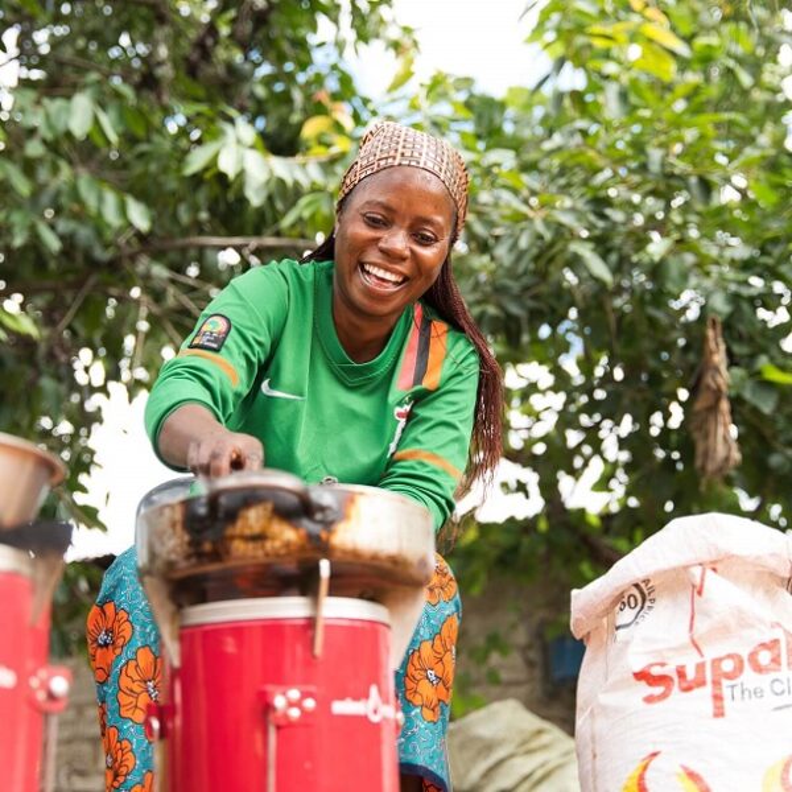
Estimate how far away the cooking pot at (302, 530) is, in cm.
134.6
